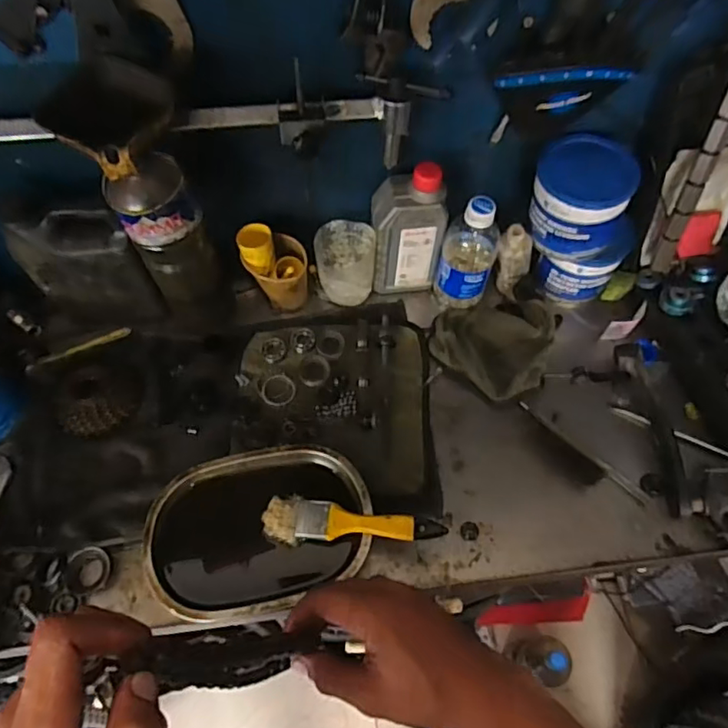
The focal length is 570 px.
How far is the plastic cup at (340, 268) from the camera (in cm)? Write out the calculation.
Opposite edges: (344, 219), (344, 306)
Real size ≈ 10.6 cm
Size in the image = 306 − 219 = 87 px
Distance from the camera = focal length × real size / size in the image = 570 × 10.6 / 87 = 69.4 cm
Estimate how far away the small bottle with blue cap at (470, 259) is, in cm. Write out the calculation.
Opposite edges: (482, 195), (456, 307)
Real size ≈ 13.7 cm
Size in the image = √((482 − 456)² + (307 − 195)²) = 115 px
Distance from the camera = focal length × real size / size in the image = 570 × 13.7 / 115 = 67.9 cm
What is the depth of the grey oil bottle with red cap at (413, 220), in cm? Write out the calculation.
Opposite edges: (419, 162), (423, 290)
Real size ≈ 15.0 cm
Size in the image = √((423 − 419)² + (290 − 162)²) = 128 px
Distance from the camera = focal length × real size / size in the image = 570 × 15.0 / 128 = 66.8 cm
